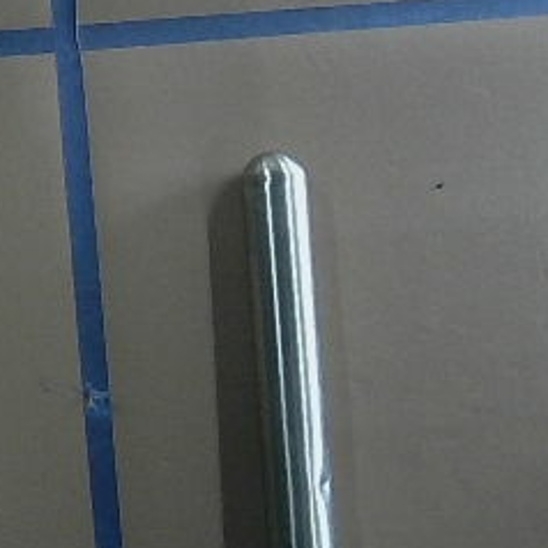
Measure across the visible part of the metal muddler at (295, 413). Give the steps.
Actual span ≈ 2.1 cm
Opposite edges: (263, 416), (323, 412)
Span in pixels = √((323 − 263)² + (416 − 412)²) = 60 px
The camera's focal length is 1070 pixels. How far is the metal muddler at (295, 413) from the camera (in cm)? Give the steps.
Depth = focal length × actual span / span in pixels = 1070 × 2.1 / 60 = 37.5 cm
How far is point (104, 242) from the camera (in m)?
0.395
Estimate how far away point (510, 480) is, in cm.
39.9
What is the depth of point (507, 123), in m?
0.408
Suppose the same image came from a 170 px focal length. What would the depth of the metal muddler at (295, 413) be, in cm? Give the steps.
Depth = focal length × actual span / span in pixels = 170 × 2.1 / 60 = 6.0 cm
